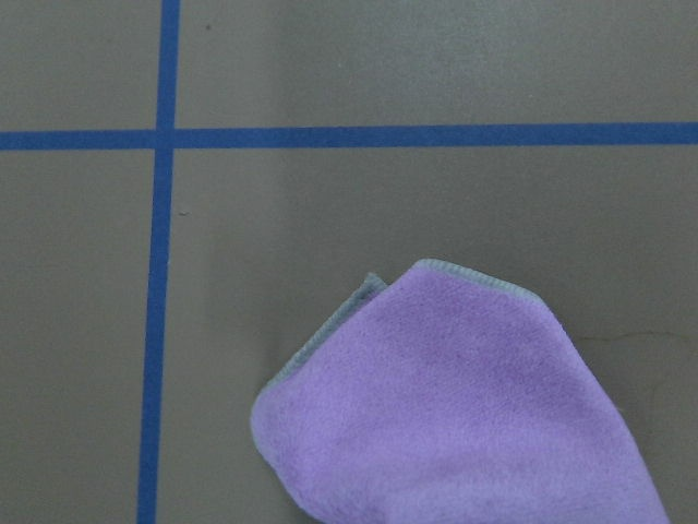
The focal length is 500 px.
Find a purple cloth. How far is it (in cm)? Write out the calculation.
Pixel: (449, 406)
Edges: (262, 391), (602, 391)
Apparent size = 602 - 262 = 340 px
Actual size ~ 14.6 cm
Depth = focal length * actual size / apparent size = 500 * 14.6 / 340 = 21.5 cm
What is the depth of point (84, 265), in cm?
26.2
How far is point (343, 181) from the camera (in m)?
0.246
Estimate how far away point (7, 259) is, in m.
0.268
